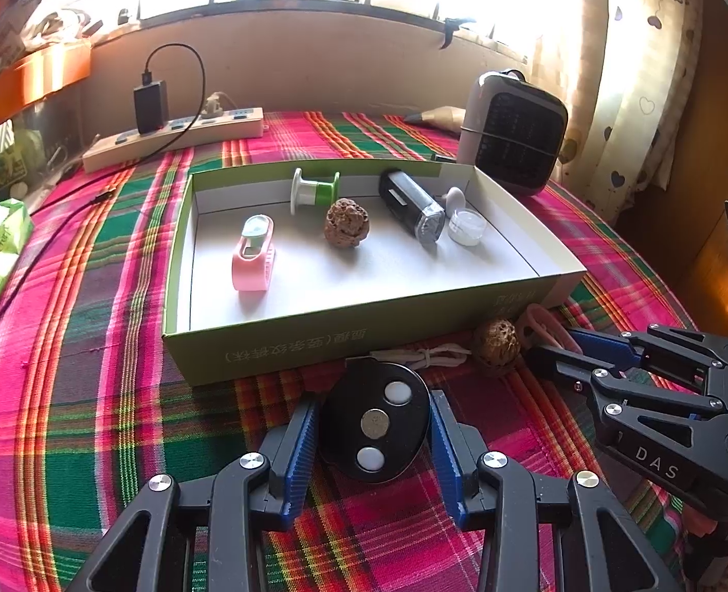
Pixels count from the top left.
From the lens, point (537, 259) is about 217 millimeters away.
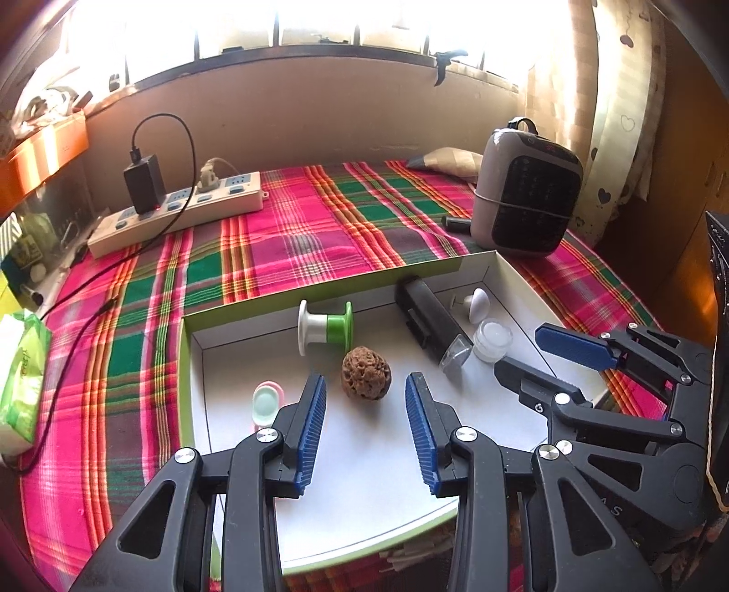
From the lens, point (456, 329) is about 164 millimeters away.
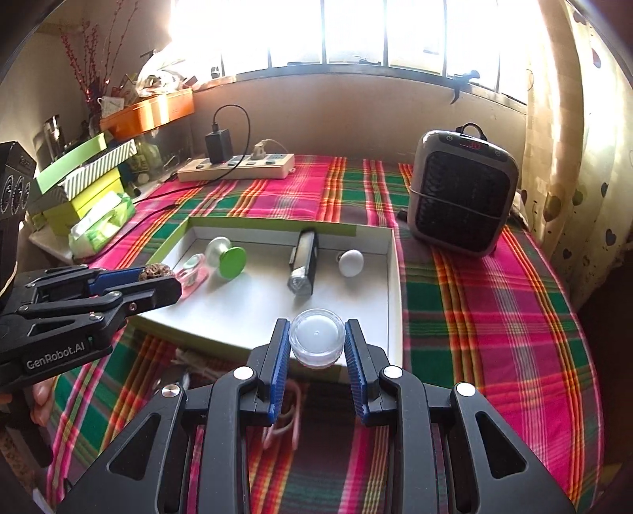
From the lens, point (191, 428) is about 61 millimeters away.
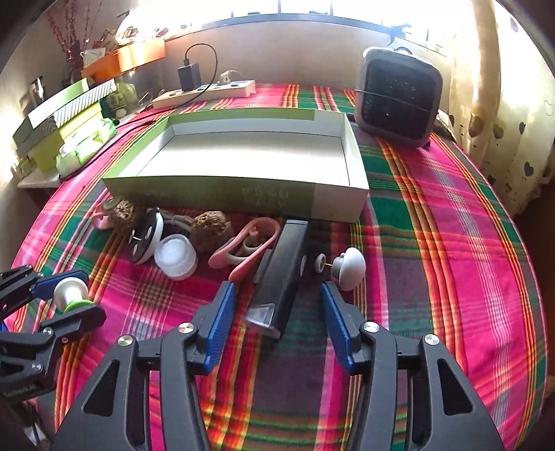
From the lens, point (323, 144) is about 231 millimeters away.
